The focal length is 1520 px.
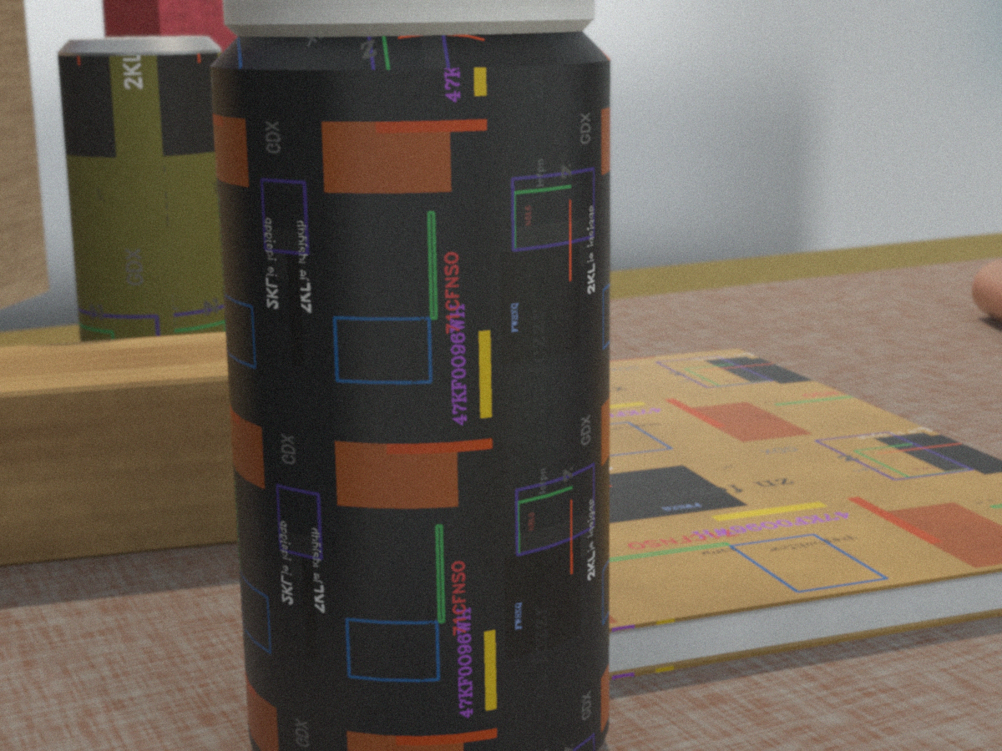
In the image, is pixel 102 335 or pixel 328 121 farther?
pixel 102 335

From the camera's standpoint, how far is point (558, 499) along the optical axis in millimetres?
262

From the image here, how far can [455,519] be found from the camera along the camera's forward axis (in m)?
0.25

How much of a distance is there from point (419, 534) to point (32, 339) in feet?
14.79

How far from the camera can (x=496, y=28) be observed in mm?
242

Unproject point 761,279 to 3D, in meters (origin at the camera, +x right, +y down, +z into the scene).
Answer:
(0.920, -0.340, 5.366)

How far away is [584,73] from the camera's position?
0.25 metres

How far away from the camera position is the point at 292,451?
0.26m

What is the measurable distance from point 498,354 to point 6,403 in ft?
0.63

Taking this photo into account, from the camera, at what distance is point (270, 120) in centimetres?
24.4

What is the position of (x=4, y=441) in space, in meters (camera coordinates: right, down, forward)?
(-0.128, 0.017, 0.394)

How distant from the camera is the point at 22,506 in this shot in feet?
1.31

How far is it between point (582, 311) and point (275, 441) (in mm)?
57

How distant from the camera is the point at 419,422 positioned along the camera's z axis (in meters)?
0.25

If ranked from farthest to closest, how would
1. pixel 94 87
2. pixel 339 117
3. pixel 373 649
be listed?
pixel 94 87
pixel 373 649
pixel 339 117

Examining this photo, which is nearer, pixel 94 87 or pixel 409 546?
pixel 409 546

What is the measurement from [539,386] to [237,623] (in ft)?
0.46

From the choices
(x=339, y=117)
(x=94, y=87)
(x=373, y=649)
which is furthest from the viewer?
(x=94, y=87)

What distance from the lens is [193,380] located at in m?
0.40

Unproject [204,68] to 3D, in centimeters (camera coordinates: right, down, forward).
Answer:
(-9.6, -9.9, 49.3)

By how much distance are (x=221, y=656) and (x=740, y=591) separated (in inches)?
4.65

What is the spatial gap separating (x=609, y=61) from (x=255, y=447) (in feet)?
0.30

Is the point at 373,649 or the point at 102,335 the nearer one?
the point at 373,649
